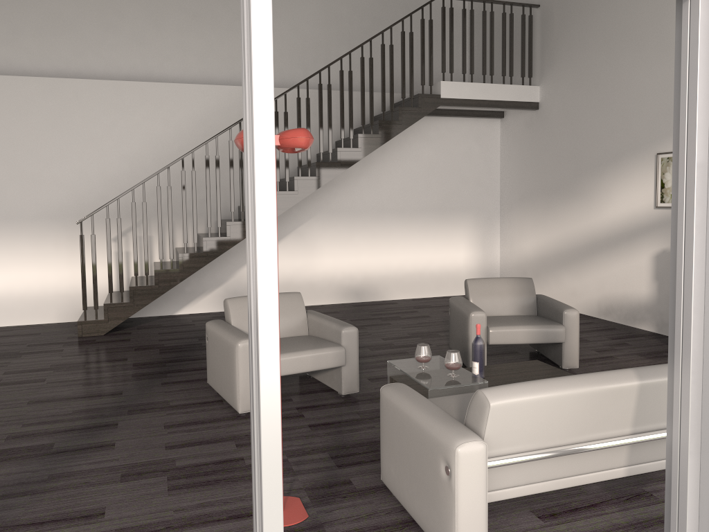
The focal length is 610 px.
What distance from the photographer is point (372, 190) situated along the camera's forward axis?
882cm

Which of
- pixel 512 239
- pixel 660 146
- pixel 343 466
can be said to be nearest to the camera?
pixel 343 466

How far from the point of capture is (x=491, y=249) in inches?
374

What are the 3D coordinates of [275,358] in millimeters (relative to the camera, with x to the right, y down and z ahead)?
(-207, 306, 1618)

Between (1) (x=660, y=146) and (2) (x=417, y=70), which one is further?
(2) (x=417, y=70)

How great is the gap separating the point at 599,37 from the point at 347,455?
601cm

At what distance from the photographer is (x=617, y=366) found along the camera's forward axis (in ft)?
17.5

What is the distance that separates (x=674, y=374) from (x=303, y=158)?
6716 mm

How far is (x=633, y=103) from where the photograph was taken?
22.3 feet

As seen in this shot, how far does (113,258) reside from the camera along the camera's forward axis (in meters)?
7.78

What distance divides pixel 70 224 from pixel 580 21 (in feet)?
22.3

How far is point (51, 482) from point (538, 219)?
6939mm

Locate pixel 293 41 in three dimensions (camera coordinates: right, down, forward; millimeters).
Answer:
(-932, -3045, 9331)

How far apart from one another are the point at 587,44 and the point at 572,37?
321 mm

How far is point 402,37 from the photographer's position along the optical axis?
777 centimetres

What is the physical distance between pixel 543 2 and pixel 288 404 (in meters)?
6.59

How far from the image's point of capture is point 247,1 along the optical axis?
1.59 m

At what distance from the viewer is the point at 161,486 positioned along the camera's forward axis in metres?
3.19

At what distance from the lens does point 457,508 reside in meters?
2.37

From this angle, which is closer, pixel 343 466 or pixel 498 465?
pixel 498 465

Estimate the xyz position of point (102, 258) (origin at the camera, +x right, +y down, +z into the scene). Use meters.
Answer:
(-3.17, 0.20, 7.74)

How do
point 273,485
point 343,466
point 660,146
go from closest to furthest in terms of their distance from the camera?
point 273,485 < point 343,466 < point 660,146

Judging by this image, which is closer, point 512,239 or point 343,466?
point 343,466
